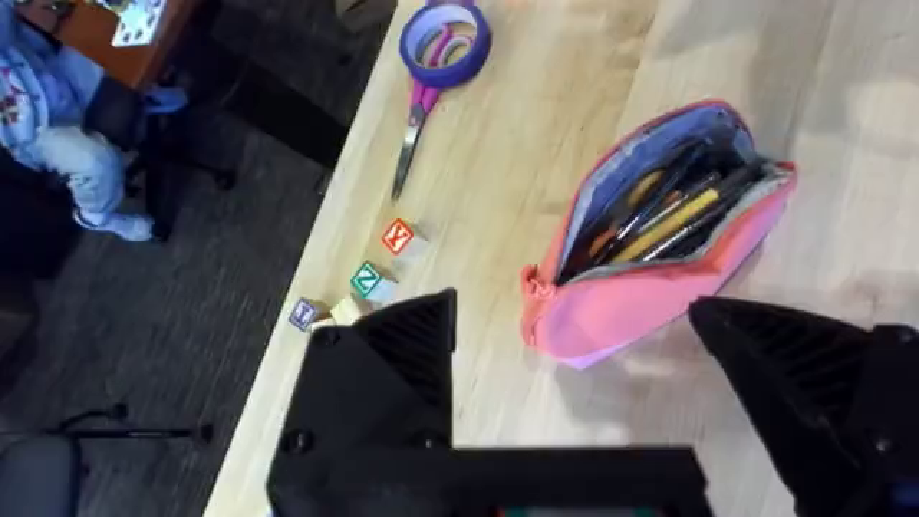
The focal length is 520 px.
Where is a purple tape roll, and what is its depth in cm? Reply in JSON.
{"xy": [422, 23], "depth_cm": 57.8}
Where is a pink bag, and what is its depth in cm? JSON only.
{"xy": [589, 315], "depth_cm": 38.1}
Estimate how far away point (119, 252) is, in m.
2.401
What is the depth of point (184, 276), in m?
2.141
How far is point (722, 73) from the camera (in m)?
0.444
